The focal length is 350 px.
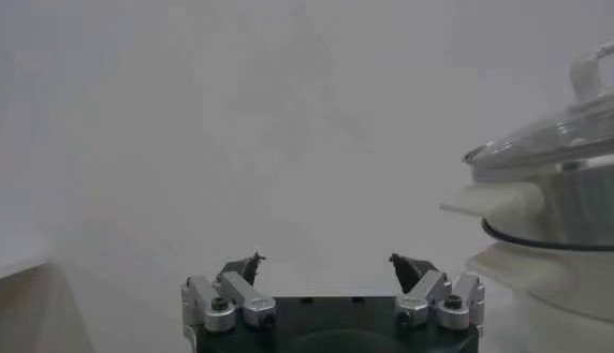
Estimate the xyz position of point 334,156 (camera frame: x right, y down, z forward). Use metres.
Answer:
(0.045, -0.033, 0.585)

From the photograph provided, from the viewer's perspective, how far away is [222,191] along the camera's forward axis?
585 mm

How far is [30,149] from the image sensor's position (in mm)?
566

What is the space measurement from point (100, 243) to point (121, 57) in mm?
305

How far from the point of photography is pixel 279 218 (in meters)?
0.592

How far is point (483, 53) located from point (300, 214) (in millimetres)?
402

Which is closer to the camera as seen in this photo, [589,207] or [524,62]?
[589,207]

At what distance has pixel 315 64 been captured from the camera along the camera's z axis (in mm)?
572

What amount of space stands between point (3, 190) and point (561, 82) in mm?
938

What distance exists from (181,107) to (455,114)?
0.448m

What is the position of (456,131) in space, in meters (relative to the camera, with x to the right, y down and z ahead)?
(0.249, -0.075, 0.585)

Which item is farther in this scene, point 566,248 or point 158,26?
point 158,26

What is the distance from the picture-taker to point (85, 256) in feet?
1.922

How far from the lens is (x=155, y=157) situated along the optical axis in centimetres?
57.6

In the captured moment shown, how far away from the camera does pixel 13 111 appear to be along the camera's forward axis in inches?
21.99

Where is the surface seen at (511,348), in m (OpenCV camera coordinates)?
(0.230, 0.193, 0.390)

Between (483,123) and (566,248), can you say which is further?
(483,123)

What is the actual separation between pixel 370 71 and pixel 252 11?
0.693 feet

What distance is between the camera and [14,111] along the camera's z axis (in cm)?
55.9

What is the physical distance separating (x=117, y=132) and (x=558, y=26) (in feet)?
2.440

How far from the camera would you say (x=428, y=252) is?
0.599 metres
